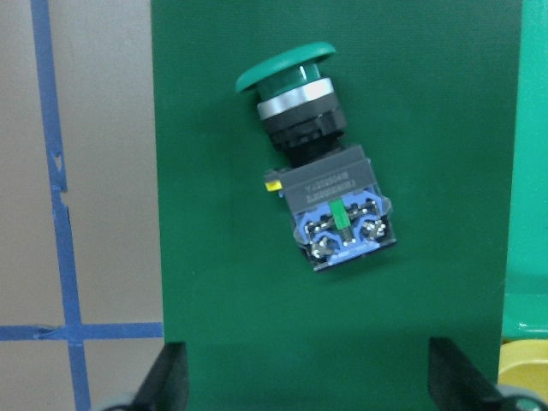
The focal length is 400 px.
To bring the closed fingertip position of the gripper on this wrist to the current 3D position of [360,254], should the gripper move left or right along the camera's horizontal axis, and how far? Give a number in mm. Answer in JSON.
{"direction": "right", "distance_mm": 22}

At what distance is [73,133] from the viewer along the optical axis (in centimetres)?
23.3

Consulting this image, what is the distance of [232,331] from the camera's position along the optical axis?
175mm

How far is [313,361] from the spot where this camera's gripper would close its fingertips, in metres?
0.021

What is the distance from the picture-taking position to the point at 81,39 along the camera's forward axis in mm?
226

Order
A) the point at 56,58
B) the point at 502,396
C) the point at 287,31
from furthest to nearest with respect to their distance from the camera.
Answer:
1. the point at 56,58
2. the point at 287,31
3. the point at 502,396

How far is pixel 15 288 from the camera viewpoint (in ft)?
0.805

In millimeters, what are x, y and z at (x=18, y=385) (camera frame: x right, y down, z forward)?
(-165, 116, 254)

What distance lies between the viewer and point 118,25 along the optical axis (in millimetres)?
225

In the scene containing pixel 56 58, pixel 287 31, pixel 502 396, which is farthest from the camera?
pixel 56 58

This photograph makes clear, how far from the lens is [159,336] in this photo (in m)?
0.249

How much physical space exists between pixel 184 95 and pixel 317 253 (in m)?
0.083

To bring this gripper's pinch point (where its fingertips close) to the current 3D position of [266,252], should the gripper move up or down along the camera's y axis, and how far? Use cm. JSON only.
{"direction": "up", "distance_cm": 3.8}

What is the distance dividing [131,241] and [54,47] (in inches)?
4.71

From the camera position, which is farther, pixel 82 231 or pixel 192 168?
pixel 82 231

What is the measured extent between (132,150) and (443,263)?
17.8cm

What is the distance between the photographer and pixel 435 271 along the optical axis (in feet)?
0.559

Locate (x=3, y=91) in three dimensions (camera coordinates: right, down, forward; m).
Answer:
(-0.158, -0.067, 0.230)

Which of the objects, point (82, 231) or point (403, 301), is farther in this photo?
point (82, 231)

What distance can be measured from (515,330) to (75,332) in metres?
0.262

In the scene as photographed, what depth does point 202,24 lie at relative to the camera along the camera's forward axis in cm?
15.8

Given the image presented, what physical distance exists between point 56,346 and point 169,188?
15.8 cm

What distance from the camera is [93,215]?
0.785 ft

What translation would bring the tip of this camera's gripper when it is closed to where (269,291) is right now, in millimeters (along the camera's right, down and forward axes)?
(-15, -20, 12)

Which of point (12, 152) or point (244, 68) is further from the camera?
point (12, 152)

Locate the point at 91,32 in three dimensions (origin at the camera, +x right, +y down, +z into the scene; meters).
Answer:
(-0.105, -0.098, 0.226)

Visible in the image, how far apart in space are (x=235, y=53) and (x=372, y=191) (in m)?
0.077
